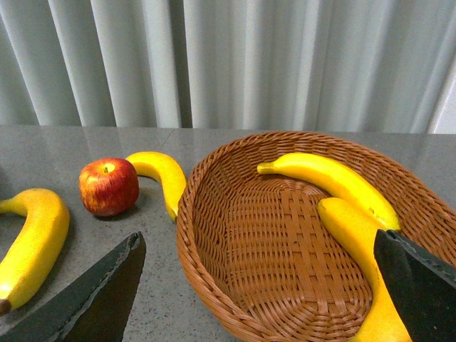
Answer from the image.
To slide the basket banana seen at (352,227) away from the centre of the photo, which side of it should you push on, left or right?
left
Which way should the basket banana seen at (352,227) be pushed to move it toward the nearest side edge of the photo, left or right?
right
